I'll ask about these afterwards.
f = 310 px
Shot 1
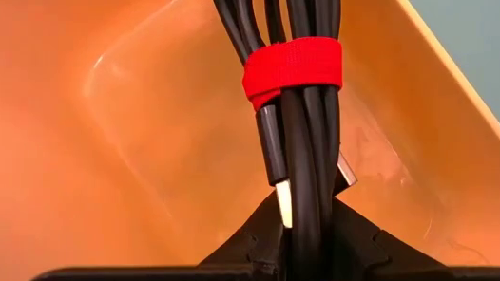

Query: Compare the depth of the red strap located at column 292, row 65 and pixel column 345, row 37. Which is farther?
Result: pixel column 345, row 37
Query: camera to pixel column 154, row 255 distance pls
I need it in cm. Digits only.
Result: 13.4
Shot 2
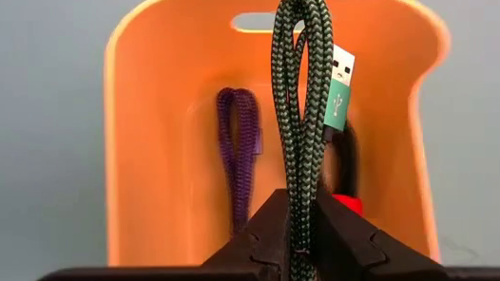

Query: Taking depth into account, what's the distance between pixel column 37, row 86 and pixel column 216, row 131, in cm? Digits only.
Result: 11.1
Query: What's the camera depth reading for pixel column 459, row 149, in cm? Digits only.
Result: 22.2
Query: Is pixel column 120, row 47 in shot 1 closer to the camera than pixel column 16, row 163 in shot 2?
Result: yes
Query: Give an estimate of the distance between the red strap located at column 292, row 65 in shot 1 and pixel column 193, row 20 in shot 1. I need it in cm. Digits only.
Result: 9.6
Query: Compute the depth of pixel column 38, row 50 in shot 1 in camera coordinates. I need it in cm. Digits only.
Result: 13.3
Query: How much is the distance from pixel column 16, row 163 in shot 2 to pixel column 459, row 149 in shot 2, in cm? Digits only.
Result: 29.6
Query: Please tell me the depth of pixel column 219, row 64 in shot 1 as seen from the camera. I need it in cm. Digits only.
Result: 15.5
